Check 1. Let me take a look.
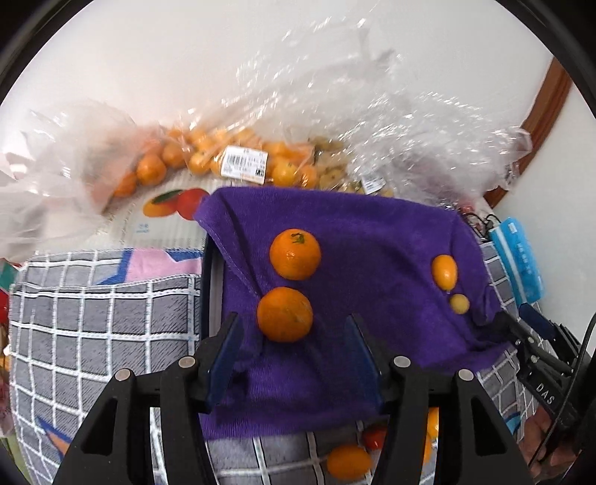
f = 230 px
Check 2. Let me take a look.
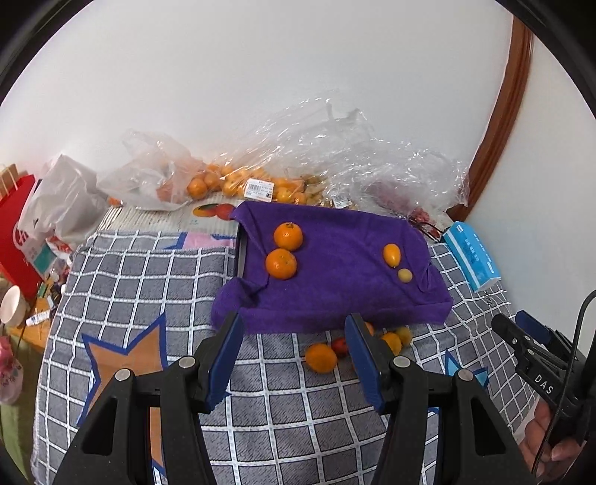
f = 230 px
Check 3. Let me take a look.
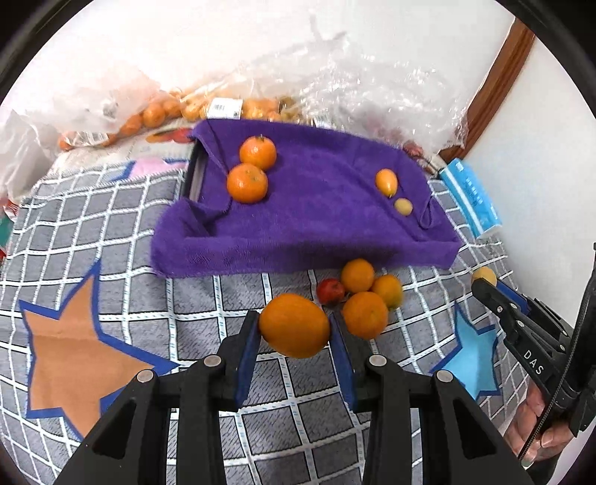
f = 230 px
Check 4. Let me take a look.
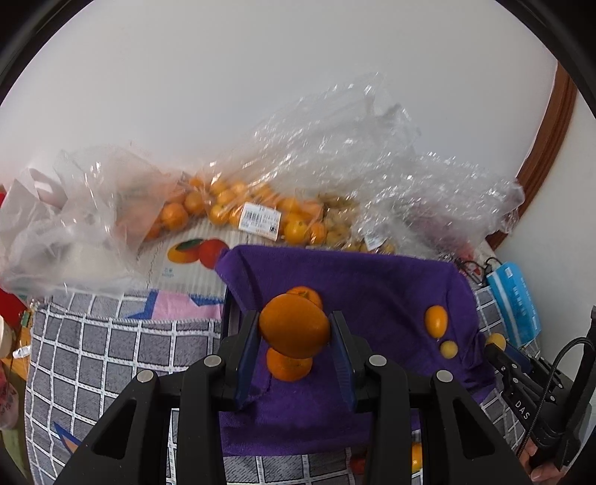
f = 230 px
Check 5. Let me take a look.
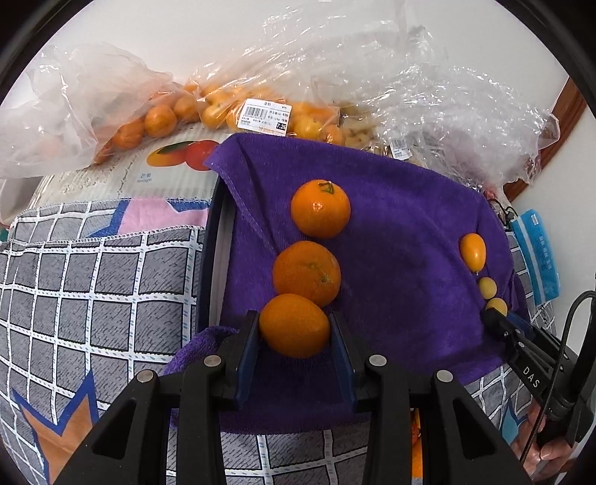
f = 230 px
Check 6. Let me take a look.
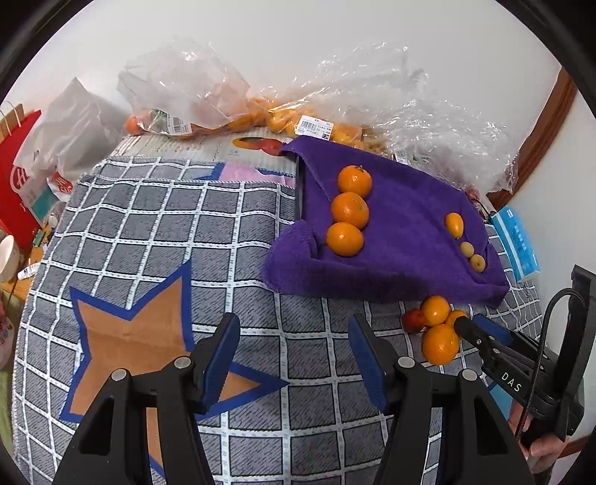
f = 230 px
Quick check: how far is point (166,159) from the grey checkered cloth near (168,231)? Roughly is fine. about 12 cm
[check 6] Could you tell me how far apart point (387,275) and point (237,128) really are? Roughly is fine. about 30 cm
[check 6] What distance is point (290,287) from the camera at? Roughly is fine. about 18 cm
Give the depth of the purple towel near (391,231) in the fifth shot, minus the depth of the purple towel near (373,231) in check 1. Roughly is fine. -6 cm
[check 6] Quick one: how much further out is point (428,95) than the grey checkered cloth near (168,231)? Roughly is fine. about 9 cm
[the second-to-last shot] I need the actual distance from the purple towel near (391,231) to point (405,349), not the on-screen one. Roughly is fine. about 10 cm
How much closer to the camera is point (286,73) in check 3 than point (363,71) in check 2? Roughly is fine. 5 cm
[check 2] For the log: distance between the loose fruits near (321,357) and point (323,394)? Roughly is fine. about 4 cm
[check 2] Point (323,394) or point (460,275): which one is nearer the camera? point (323,394)
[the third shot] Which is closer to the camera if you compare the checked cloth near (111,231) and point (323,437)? point (323,437)
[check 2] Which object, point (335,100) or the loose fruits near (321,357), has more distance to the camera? point (335,100)
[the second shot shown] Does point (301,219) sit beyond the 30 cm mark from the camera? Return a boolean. true
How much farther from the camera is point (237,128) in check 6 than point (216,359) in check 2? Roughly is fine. 23 cm
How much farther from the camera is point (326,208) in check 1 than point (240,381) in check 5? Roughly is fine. 16 cm
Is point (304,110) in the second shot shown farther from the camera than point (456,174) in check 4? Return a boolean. true
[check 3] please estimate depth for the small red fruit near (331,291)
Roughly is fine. about 19 cm
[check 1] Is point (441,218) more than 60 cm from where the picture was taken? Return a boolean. false
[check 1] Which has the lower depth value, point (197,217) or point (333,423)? point (333,423)
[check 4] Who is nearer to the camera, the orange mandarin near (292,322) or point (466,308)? the orange mandarin near (292,322)
